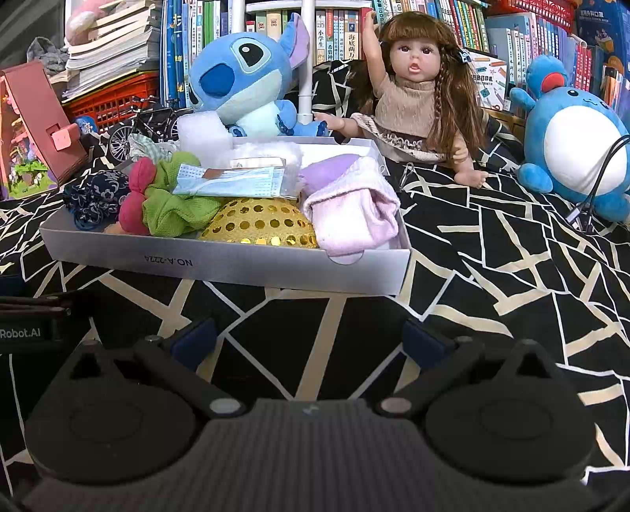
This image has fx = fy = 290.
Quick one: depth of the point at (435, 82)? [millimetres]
319
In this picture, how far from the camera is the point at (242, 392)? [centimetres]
12.6
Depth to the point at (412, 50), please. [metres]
0.288
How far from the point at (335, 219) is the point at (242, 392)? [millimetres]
117
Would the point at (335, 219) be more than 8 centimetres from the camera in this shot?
Yep
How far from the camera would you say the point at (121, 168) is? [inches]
11.6
